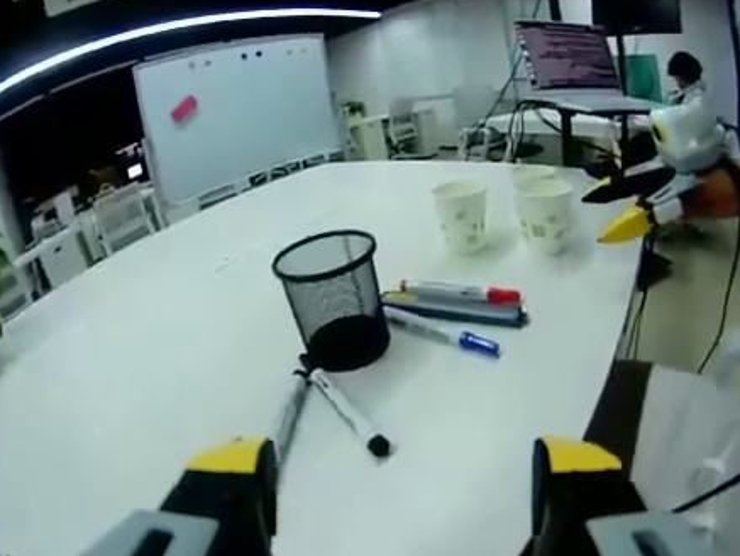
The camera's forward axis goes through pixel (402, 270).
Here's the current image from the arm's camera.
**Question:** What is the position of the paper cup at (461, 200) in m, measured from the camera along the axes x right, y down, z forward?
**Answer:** (0.069, -0.084, 0.422)

